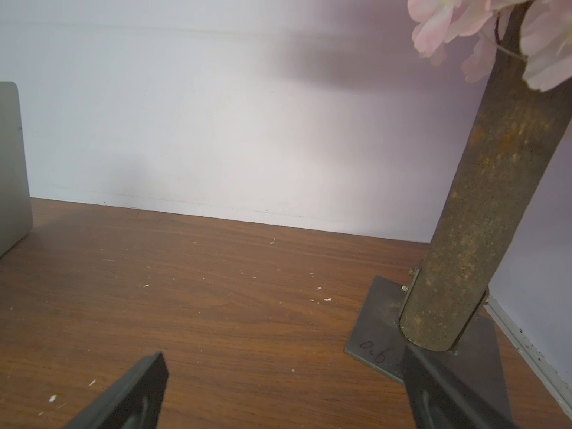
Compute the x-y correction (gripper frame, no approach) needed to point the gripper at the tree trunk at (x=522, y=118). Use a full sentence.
It's 0.167 m to the right and 0.073 m up in the gripper's frame.
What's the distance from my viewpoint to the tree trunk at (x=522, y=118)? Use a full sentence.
The picture puts the tree trunk at a depth of 0.170 m.
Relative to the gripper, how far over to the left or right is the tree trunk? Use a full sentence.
The sideways correction needed to align the end effector with the tree trunk is 0.167 m to the right.
